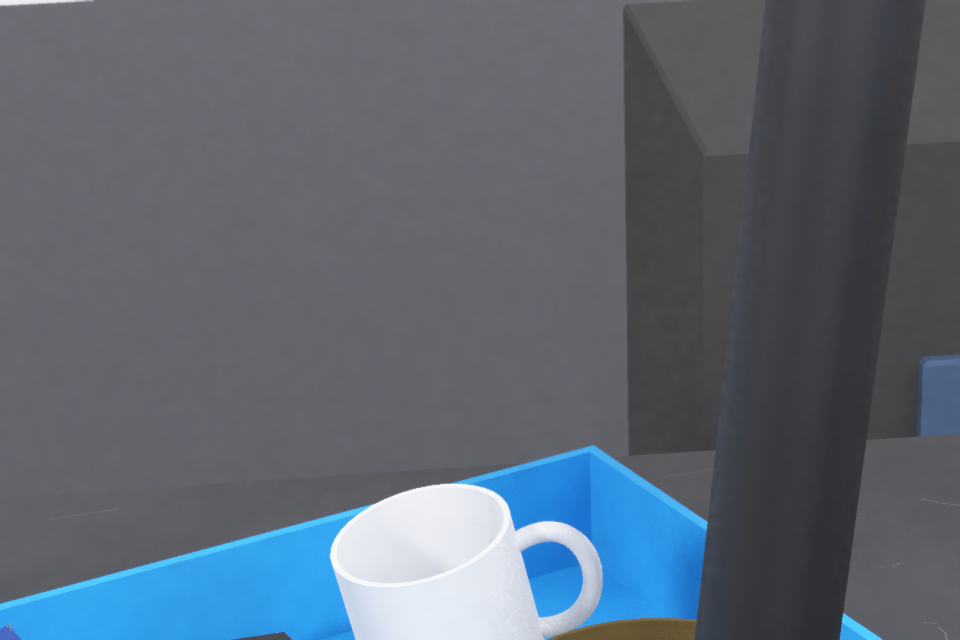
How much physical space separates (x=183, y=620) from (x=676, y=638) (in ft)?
0.893

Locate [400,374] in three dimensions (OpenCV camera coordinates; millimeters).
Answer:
(-109, 75, 3563)

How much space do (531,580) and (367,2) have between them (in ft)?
13.089

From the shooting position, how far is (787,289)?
2.806 ft

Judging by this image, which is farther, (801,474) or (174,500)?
(174,500)

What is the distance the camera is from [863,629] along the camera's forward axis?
131.0cm

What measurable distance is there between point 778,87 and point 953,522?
2.617 ft

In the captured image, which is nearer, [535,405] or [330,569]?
[330,569]

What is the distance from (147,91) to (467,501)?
3.662 meters

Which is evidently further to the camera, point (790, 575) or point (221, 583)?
point (221, 583)

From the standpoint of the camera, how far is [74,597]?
1380 millimetres

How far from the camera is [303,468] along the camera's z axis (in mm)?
3289

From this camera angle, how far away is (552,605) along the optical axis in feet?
4.910

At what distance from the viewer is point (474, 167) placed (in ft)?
14.391

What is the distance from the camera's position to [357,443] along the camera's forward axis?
11.006 ft

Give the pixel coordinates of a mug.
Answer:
(462,593)

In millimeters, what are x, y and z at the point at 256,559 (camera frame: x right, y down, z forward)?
(-123, 132, 1429)

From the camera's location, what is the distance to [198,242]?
4.085 metres
